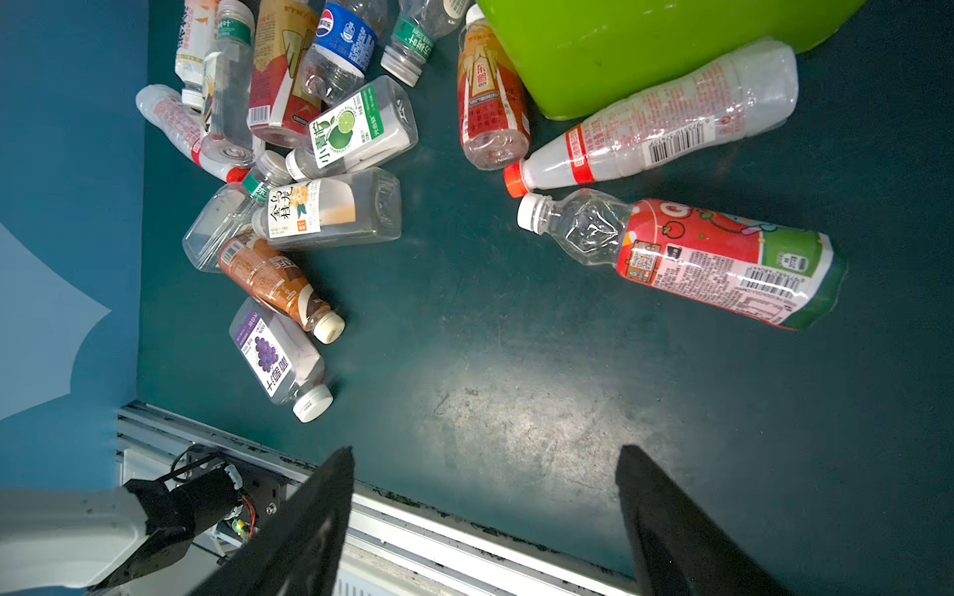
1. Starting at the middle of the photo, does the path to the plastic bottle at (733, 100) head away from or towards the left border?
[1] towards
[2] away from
[2]
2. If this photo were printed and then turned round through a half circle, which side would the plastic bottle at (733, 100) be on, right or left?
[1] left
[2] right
[1]
